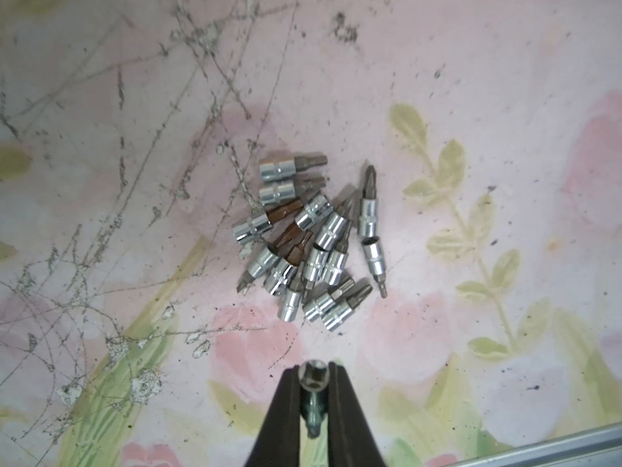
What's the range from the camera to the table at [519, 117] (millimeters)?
approximately 133 millimeters
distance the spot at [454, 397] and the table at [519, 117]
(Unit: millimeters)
approximately 161 millimeters
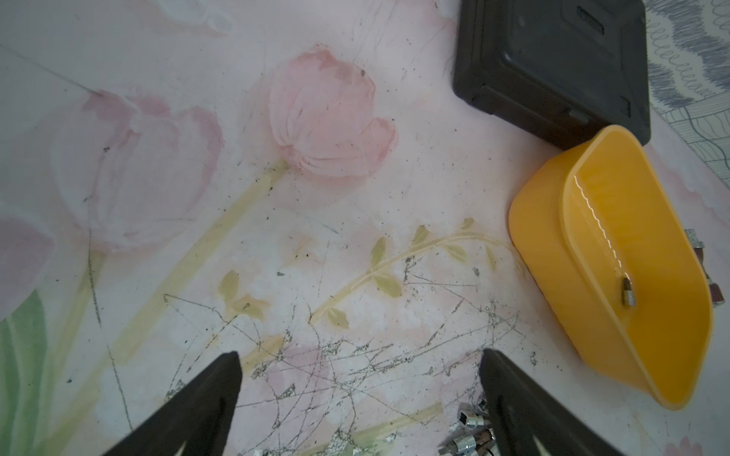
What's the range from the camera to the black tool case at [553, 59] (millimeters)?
approximately 230 millimeters
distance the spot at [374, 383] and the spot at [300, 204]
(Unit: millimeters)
approximately 144 millimeters
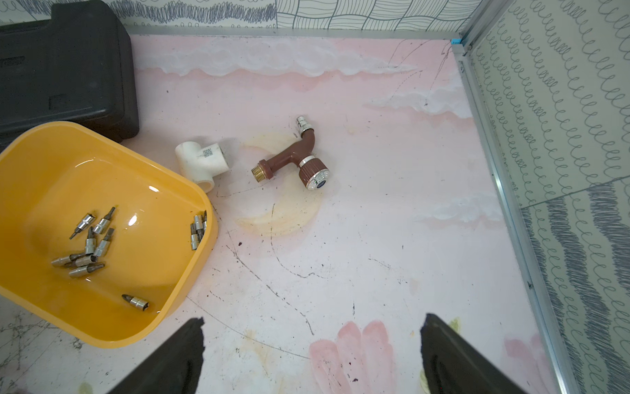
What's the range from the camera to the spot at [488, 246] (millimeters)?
approximately 341 millimeters
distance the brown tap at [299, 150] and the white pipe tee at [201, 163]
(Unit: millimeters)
approximately 129 millimeters
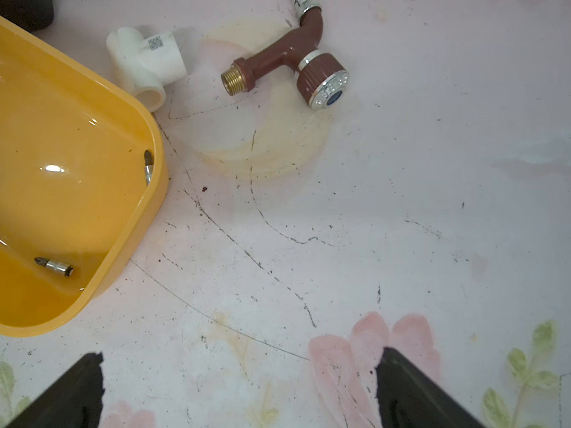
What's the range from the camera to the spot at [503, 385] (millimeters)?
approximately 266 millimeters
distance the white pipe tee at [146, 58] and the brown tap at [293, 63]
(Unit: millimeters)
approximately 124 millimeters
